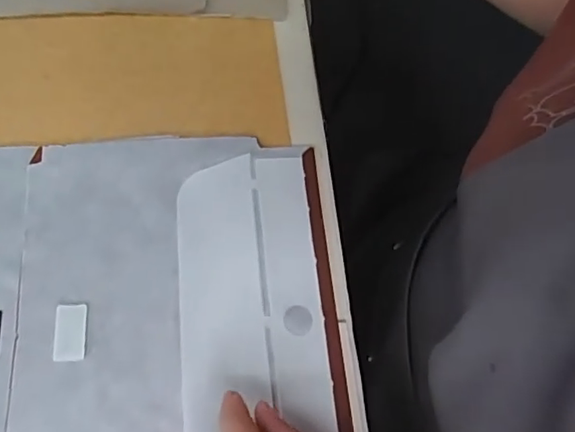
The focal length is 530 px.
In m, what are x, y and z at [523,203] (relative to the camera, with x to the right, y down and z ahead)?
(0.100, -0.007, 0.245)

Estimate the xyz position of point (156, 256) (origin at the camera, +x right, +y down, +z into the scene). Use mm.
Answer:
(-87, 25, 338)

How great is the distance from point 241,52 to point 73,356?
246mm

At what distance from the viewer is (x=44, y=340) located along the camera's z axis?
12.32 inches

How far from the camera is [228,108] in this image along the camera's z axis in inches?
14.93

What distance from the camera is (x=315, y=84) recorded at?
391mm

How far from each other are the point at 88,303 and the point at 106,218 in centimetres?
5.5

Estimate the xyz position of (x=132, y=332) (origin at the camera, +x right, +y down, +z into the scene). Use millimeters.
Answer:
(-97, 70, 323)

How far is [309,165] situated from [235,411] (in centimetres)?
17.1

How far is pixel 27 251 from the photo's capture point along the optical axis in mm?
329

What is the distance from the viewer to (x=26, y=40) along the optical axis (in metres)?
0.378

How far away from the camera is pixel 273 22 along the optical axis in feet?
1.342

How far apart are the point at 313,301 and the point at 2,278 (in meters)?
0.199

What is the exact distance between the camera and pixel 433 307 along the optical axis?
321mm

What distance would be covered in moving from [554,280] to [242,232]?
7.28 inches

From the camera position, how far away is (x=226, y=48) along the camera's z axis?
0.398 meters

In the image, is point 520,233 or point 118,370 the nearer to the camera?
point 520,233

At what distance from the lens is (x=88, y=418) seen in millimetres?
304

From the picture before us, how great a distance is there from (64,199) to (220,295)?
0.406ft
